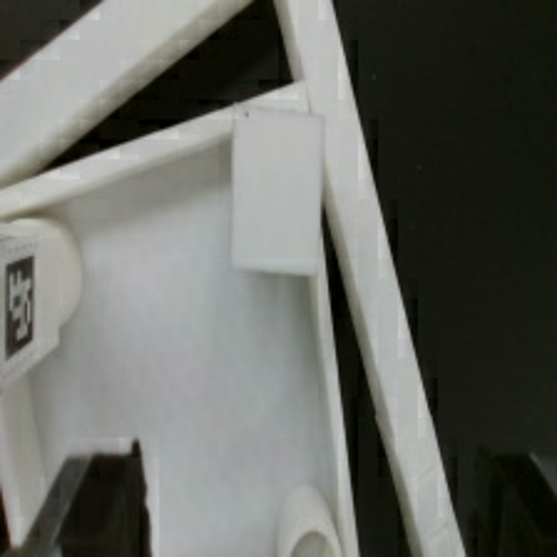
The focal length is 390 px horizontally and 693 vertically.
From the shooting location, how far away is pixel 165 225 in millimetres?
213

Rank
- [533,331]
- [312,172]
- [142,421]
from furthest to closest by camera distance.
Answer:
[533,331] > [142,421] > [312,172]

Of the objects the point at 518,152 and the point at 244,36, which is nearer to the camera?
the point at 244,36

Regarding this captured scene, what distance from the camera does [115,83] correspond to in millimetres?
182

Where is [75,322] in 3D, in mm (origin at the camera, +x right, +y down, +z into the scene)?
(-111, 14, 211)

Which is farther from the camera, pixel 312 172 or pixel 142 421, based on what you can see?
pixel 142 421

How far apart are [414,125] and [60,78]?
7.17 inches

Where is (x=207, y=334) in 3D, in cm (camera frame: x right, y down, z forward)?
(-4.2, 1.9, 21.9)

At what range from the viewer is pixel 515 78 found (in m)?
0.231

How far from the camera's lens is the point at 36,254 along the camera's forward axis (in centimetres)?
17.1

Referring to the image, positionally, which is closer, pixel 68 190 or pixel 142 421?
pixel 68 190

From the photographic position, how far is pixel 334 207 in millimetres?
198

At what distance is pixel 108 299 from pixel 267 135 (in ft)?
0.404

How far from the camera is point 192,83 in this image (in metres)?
0.210

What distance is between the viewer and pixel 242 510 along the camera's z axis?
0.745 ft

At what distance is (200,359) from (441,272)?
14.4cm

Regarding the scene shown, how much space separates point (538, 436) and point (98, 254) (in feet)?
0.886

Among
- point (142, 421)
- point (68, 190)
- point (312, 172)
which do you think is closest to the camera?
point (312, 172)

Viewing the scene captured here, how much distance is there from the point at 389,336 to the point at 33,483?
192 mm

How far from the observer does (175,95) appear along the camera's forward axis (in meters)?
0.209

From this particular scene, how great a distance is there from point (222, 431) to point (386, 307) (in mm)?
99

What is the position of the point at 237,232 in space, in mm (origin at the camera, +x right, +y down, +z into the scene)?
(-16, -8, 136)

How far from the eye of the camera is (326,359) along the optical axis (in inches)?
7.93
